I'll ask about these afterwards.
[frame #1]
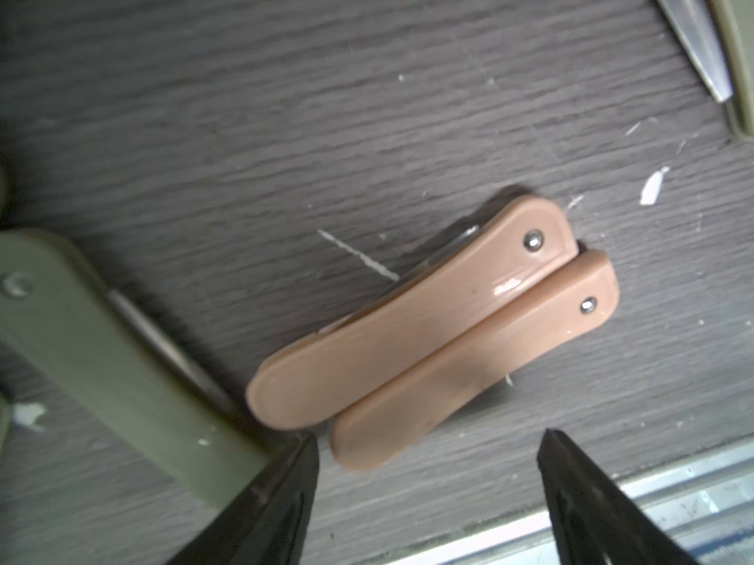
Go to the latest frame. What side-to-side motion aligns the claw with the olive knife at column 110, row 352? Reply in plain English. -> Roughly 7.8 cm to the left for the olive knife at column 110, row 352.
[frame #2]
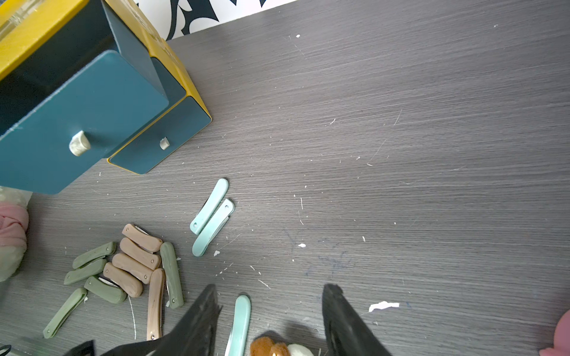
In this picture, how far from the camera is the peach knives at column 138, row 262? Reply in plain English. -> 35.1 cm, roughly.
